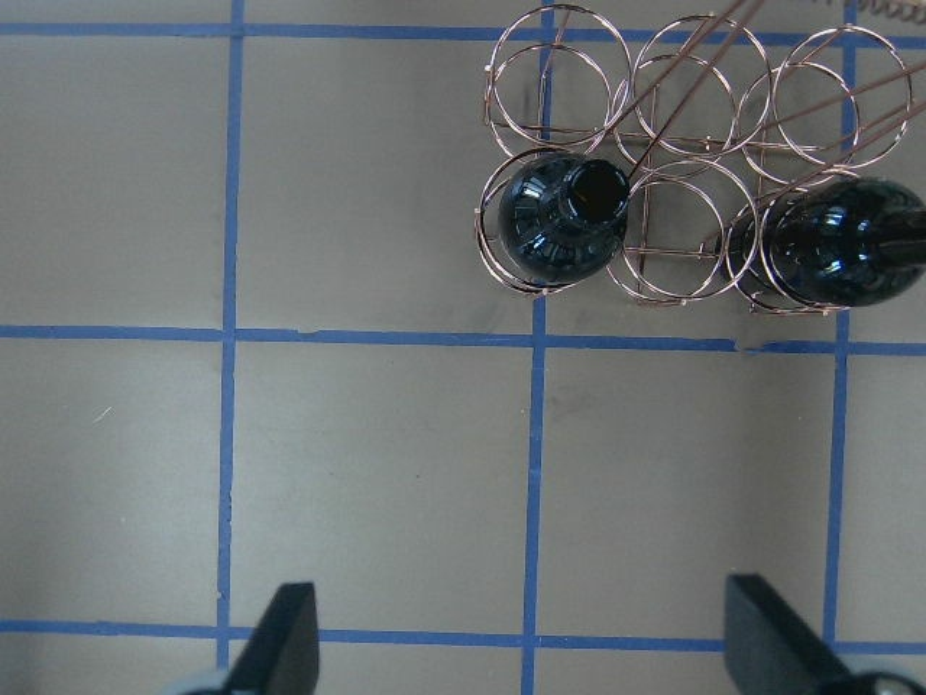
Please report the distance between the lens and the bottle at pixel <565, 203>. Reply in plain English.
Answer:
Along the camera's viewing axis, the bottle at pixel <565, 203> is 27.4 cm out.
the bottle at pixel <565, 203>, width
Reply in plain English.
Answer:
A gripper closing on the bottle at pixel <565, 203> needs an opening of about 6.8 cm.
